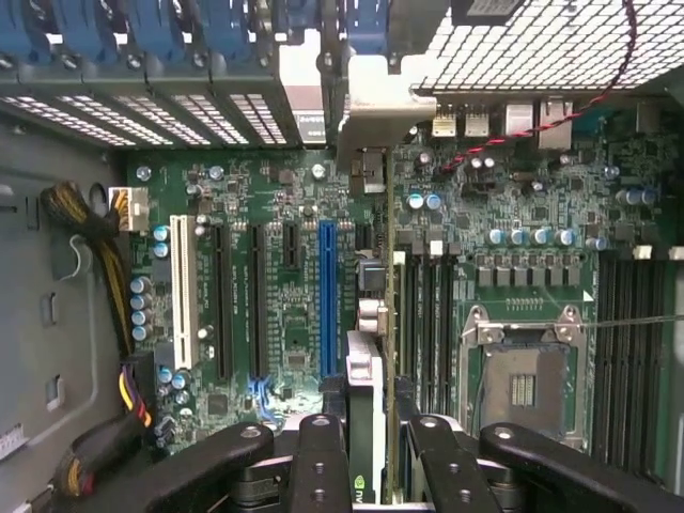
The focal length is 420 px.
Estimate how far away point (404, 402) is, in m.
0.128
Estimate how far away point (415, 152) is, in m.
0.242
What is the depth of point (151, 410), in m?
0.240
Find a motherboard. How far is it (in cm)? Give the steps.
Pixel: (260, 261)
Edges: (133, 295), (599, 282)
Size in the image = √((599 - 133)² + (295 - 282)²) = 466 px
True size ≈ 27.3 cm
Depth = focal length × true size / size in the image = 420 × 27.3 / 466 = 24.6 cm
